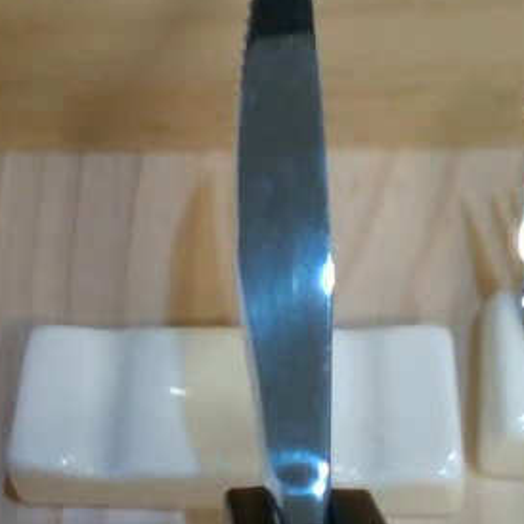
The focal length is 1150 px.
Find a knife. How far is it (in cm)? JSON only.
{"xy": [287, 274], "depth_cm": 17.2}
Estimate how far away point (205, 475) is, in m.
0.272
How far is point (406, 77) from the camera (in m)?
0.292
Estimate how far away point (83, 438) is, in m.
0.280
